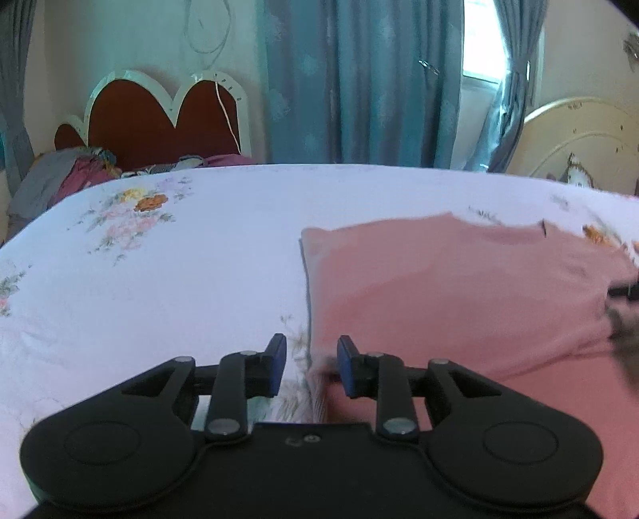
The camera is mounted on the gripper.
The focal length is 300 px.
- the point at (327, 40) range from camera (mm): 938
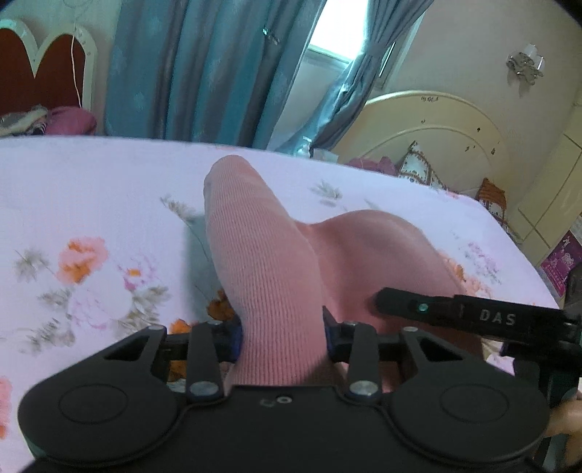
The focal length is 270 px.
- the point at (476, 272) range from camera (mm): 417
